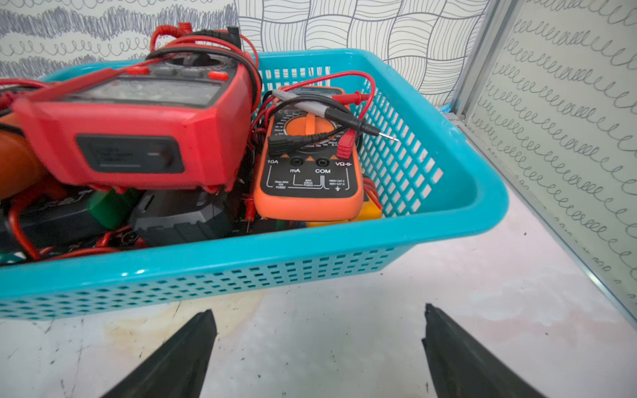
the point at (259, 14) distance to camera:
35.6 cm
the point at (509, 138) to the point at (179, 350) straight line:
46.9 cm
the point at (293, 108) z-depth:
19.6 cm
